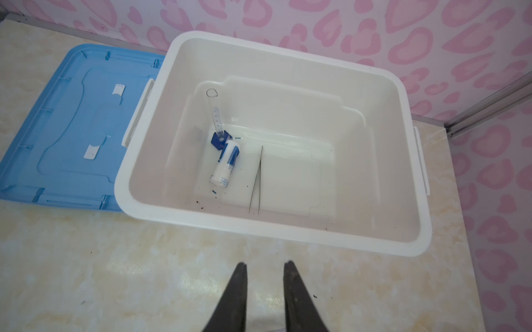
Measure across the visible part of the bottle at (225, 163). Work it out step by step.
Actual span ≈ 8.6 cm
Opposite edges: (217, 186), (234, 141)
Span in pixels = √((234 - 217)² + (186 - 141)²) = 48 px
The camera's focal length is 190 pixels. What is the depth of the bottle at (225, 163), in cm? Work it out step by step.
Depth = focal length · actual span / span in pixels = 190 · 8.6 / 48 = 34.0 cm
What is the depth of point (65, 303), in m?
0.276
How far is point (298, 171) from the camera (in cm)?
38.7
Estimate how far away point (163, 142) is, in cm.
22.7
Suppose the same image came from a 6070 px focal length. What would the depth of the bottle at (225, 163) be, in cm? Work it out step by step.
Depth = focal length · actual span / span in pixels = 6070 · 8.6 / 48 = 1087.5 cm
